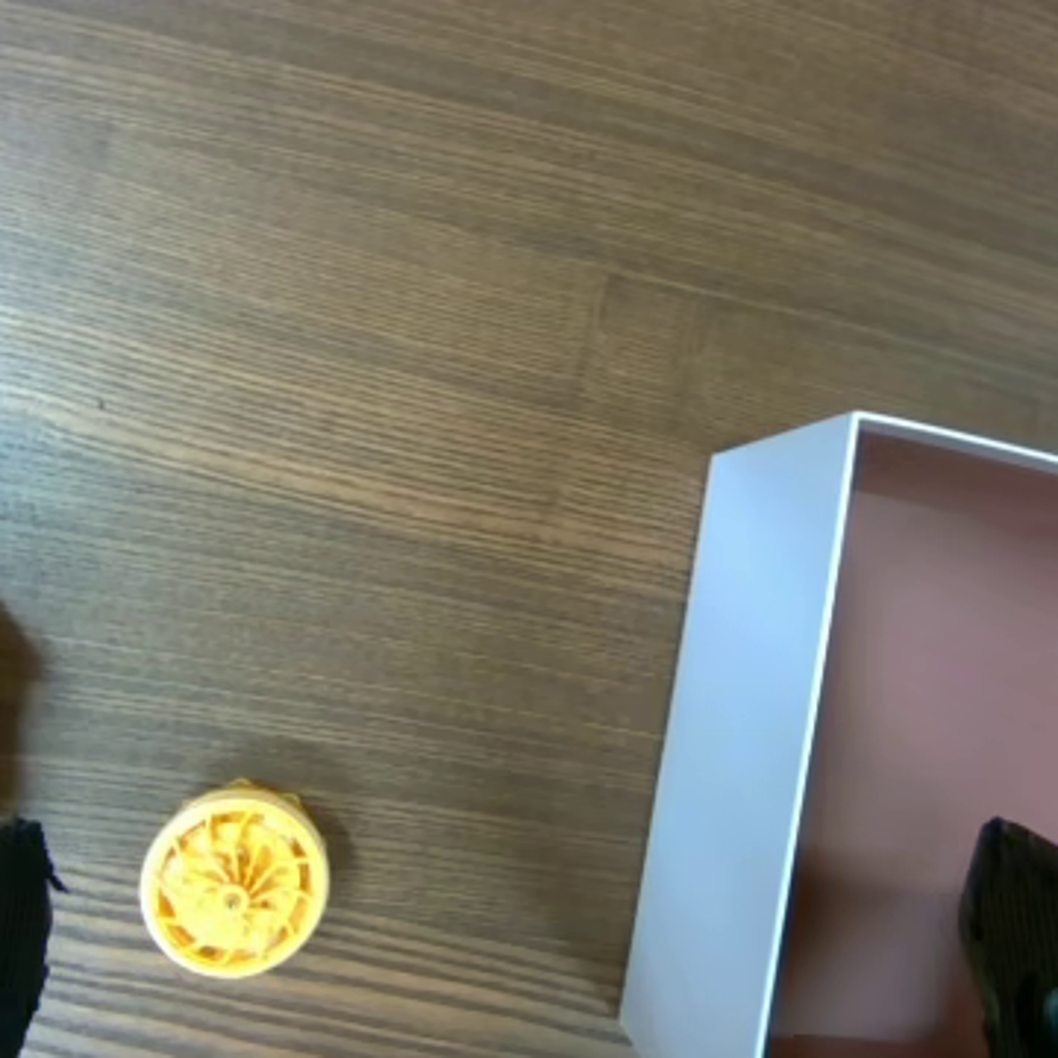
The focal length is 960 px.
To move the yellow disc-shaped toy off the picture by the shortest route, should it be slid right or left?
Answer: Left
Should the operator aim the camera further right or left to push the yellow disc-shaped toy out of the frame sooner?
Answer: Right
